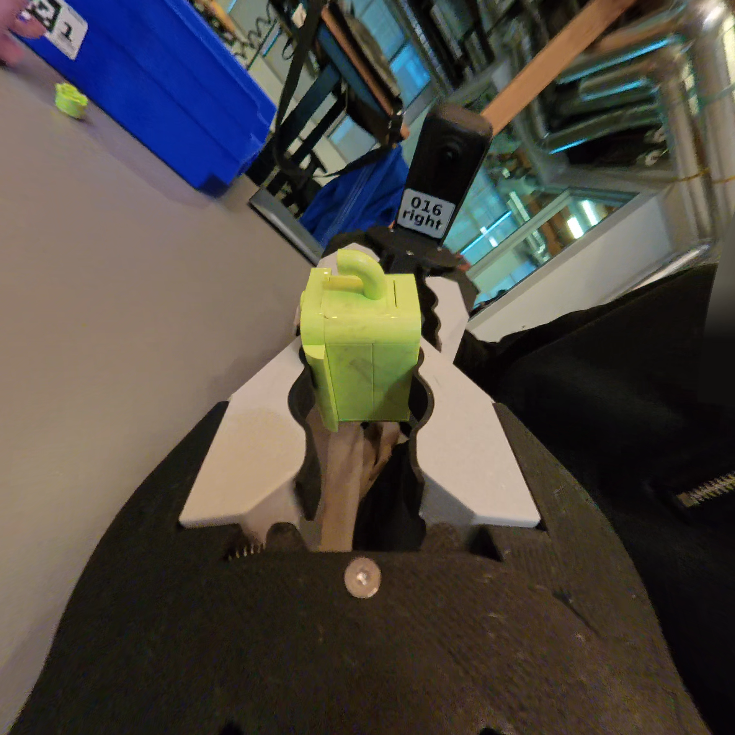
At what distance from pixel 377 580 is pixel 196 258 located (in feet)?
0.857

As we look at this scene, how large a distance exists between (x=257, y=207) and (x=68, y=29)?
0.196 m

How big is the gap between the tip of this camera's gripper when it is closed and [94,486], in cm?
11.9

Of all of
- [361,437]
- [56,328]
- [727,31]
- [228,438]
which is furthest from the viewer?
[727,31]

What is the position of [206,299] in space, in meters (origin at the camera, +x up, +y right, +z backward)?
(0.048, -0.115, -0.219)

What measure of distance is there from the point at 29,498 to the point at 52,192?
0.174 meters

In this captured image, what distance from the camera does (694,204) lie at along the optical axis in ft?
7.234

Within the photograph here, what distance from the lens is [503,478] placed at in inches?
2.79

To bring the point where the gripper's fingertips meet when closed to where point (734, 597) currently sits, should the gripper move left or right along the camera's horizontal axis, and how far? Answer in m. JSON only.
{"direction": "right", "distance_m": 0.146}

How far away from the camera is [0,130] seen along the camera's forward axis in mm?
171

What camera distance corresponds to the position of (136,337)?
0.512ft

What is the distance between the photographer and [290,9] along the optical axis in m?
1.324

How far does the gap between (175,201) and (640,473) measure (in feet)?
1.286

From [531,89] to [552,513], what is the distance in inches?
123.79

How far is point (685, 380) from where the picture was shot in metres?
0.184

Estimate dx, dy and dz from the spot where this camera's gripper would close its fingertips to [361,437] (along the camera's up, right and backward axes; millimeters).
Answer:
(-81, -6, -140)

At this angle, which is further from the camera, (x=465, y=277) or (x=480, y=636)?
(x=465, y=277)

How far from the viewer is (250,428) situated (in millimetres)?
83

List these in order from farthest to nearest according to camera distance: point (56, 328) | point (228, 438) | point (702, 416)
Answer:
point (702, 416) → point (56, 328) → point (228, 438)

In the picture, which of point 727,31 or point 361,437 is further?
point 727,31

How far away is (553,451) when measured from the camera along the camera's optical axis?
0.220m

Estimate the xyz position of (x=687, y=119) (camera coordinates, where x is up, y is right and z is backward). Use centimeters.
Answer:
(154.5, 199.3, -192.1)

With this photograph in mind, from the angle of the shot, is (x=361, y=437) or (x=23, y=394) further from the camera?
(x=361, y=437)

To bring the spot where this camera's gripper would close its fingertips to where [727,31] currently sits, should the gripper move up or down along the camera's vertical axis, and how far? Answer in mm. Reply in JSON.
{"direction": "up", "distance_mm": 1650}

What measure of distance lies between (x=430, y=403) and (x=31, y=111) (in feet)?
1.026

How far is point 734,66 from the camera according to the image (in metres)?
1.600

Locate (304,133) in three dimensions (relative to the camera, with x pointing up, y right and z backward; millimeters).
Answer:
(3099, -829, -4083)
